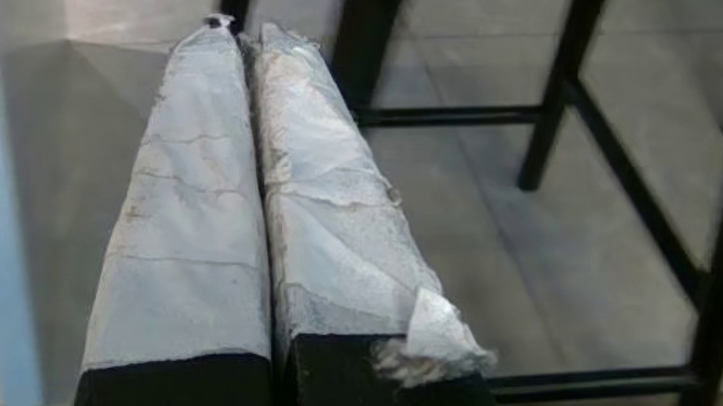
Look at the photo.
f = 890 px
From the lens, the spot at (75, 107) is about 112.5 cm away.
Taking depth into account, the spot at (659, 276) and the spot at (114, 119) are 66.7 cm apart.
The scene depth at the spot at (114, 119) is 112.4 cm.
The camera is separated from the spot at (584, 226) by 112.4 cm.
The nearer to the camera, of the spot at (448, 233) and the spot at (426, 40), is the spot at (448, 233).
Measured from the camera, the spot at (625, 137) is 126.1 cm away.
The camera is separated from the spot at (659, 276) by 108.9 cm.
